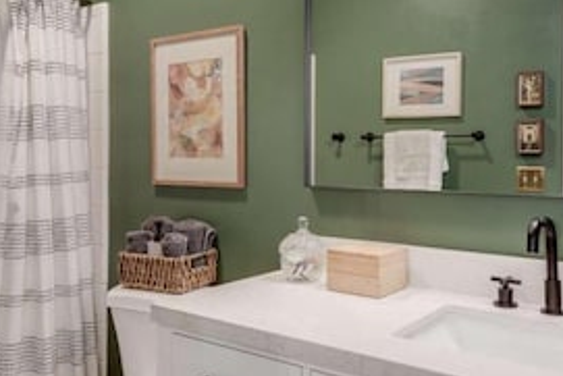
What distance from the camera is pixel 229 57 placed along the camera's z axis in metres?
2.01

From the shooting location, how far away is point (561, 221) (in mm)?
1432

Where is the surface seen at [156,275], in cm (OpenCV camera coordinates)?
(-40, 28, 200)

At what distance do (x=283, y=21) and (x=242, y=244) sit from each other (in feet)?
2.43

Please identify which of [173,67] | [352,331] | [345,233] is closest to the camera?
[352,331]

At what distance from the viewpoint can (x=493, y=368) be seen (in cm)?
103

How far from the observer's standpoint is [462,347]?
57.1 inches

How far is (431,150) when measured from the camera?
1616mm

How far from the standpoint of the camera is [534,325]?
52.8 inches

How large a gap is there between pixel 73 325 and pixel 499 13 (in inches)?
68.0

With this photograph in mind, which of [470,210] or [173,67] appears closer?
[470,210]

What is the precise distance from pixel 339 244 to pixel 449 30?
0.67 metres

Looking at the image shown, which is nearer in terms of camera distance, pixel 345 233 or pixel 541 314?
pixel 541 314

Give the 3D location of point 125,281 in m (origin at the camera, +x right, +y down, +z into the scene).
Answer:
(-0.52, 0.31, 2.07)

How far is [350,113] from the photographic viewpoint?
1.75 m

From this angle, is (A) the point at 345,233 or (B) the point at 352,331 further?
(A) the point at 345,233

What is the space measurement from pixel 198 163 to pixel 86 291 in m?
0.63

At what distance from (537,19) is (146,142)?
145 cm

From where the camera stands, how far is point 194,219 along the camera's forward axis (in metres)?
2.17

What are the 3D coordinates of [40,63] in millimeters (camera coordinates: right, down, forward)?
(-825, -432, 2066)

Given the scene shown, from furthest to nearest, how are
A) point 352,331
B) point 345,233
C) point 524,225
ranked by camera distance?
1. point 345,233
2. point 524,225
3. point 352,331

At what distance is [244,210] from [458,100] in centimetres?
81

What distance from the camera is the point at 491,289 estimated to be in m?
1.52
